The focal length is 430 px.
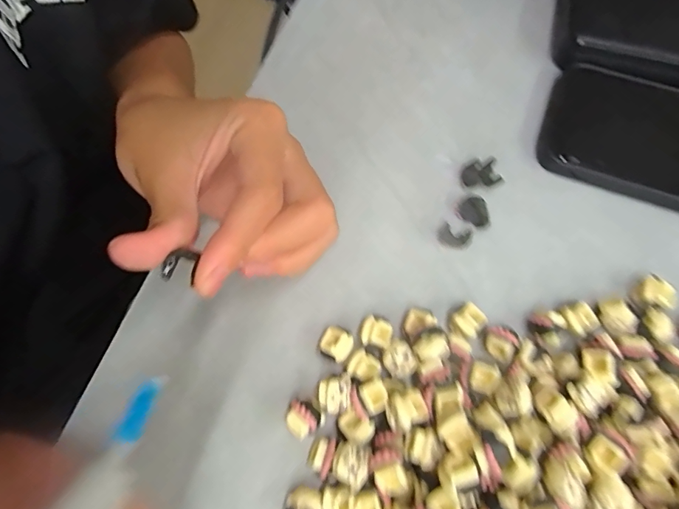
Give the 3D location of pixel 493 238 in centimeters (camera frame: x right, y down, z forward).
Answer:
(8.3, -0.8, 22.8)

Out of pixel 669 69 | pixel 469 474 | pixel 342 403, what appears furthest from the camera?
pixel 669 69

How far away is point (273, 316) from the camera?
0.711 feet

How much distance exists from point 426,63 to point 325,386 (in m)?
0.208

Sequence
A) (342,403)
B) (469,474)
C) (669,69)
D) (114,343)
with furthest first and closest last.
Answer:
(669,69) > (114,343) > (342,403) > (469,474)

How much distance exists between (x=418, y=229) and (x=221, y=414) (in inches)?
5.34

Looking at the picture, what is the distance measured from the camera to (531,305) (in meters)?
0.215

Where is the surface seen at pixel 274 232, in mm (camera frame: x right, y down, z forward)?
(-25, -8, 166)

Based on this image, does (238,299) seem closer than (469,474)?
No

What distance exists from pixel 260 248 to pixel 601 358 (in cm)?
15.3

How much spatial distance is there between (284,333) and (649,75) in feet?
0.850

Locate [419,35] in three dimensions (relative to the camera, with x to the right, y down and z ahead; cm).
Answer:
(5.3, -14.4, 28.1)

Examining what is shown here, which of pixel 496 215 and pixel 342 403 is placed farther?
pixel 496 215

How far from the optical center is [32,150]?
0.236 m

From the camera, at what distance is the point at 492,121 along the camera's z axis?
0.256m

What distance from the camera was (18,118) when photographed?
230 mm

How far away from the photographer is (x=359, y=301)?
0.217 metres

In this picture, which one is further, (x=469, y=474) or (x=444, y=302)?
(x=444, y=302)

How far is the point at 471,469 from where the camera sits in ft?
0.509

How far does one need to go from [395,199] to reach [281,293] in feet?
0.268

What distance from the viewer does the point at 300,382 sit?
20.5 centimetres

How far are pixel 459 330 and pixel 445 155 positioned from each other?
4.12 inches

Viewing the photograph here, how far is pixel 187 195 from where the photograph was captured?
0.553 ft
